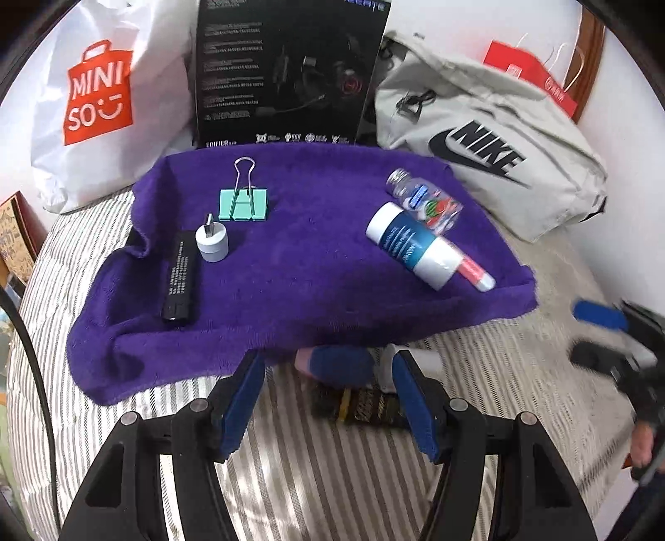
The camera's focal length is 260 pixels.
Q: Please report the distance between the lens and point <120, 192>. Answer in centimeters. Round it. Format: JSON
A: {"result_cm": 21}
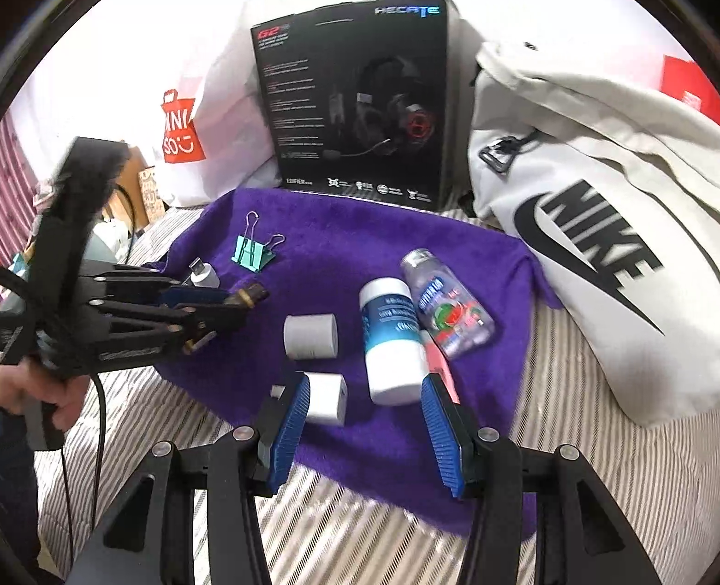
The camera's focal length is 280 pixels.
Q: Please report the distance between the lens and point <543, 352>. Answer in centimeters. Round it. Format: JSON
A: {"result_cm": 18}
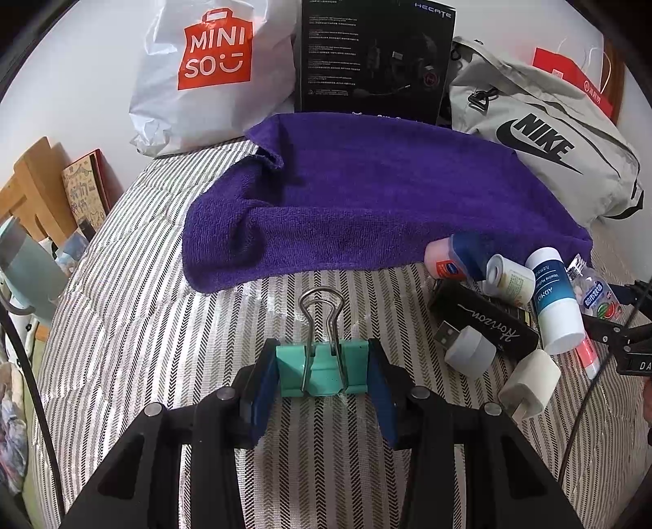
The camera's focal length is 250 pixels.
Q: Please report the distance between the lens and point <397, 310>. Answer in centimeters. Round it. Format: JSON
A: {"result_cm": 14}
